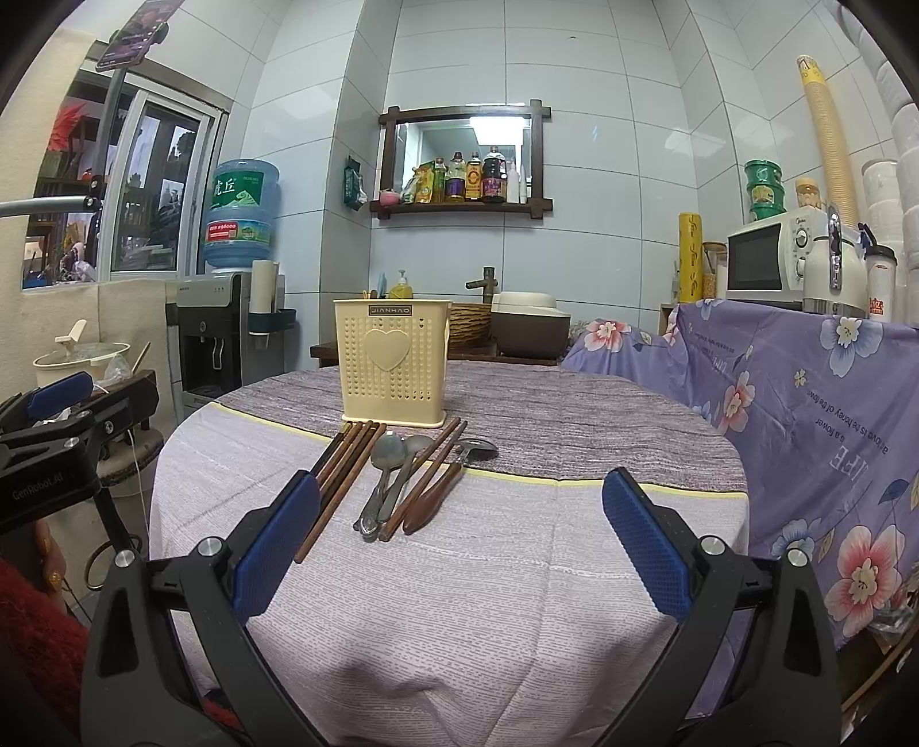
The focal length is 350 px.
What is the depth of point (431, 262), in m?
1.458
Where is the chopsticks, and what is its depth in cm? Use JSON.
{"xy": [345, 470], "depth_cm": 30.4}
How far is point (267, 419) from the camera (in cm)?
42.0
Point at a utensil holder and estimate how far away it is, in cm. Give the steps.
Position in the image: (394, 361)
Edge pixels: (339, 363), (445, 363)
Span in pixels = 445 - 339 = 106 px
True span ≈ 13.3 cm
Distance from the camera = focal length · true span / span in pixels = 350 · 13.3 / 106 = 43.9 cm
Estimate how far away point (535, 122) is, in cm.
122.4
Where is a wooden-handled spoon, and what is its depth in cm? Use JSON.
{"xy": [455, 477], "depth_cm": 30.9}
